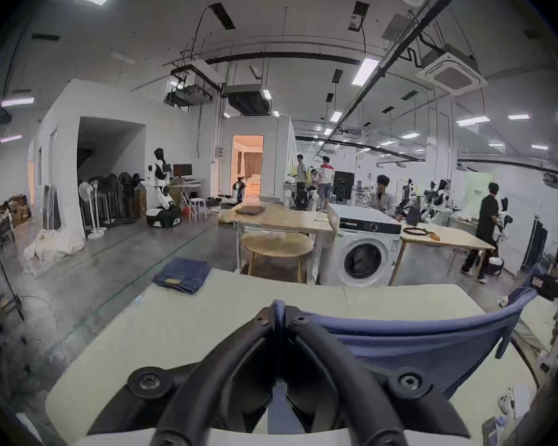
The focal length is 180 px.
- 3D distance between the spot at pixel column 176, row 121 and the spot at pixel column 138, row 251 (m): 4.36
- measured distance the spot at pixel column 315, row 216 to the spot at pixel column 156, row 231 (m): 3.04
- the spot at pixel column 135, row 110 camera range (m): 2.90
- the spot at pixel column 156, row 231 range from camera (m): 3.02
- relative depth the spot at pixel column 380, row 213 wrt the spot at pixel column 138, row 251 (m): -0.57
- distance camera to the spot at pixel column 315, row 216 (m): 1.79
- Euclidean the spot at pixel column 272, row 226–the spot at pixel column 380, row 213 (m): 1.11
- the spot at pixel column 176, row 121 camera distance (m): 4.47
